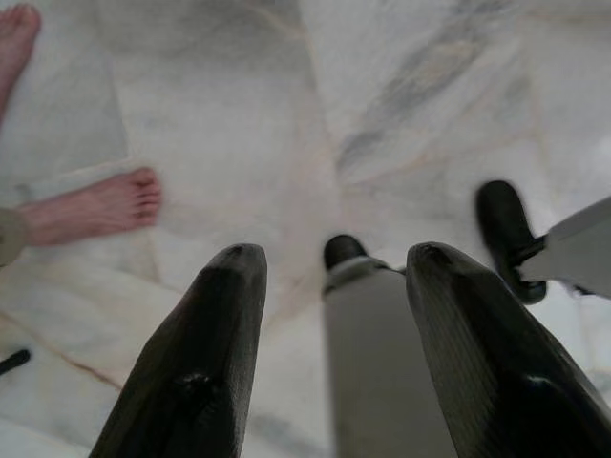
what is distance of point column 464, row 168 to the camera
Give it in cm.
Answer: 61.6 cm
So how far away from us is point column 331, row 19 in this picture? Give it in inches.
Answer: 24.4 in
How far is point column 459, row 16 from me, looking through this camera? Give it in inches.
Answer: 24.0 in
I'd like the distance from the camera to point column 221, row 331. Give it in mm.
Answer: 62 mm
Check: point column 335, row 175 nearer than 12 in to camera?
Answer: Nope
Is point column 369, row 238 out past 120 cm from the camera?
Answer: Nope
